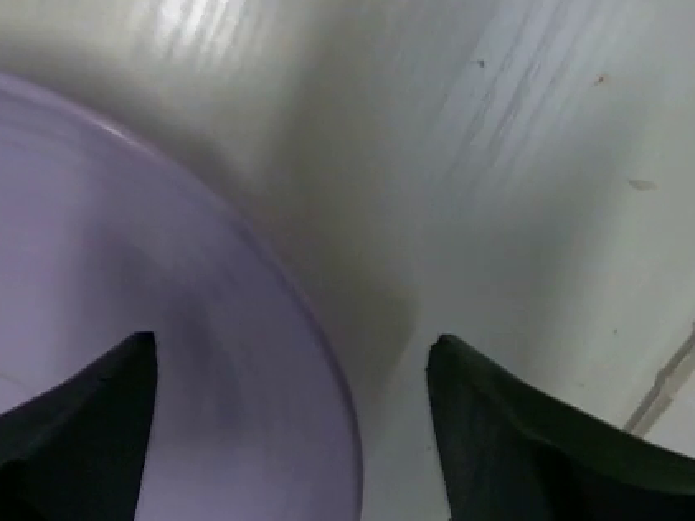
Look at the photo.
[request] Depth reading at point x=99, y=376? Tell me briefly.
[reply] Approximately 11.1 cm.
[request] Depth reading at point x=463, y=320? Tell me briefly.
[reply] Approximately 16.0 cm.
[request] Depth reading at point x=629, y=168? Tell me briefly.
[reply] Approximately 14.7 cm.
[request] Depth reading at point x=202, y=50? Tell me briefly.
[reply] Approximately 13.0 cm.
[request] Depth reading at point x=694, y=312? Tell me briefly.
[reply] Approximately 16.3 cm.
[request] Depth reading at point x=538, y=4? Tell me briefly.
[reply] Approximately 13.2 cm.
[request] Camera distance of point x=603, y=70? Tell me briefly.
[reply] Looks like 13.8 cm.
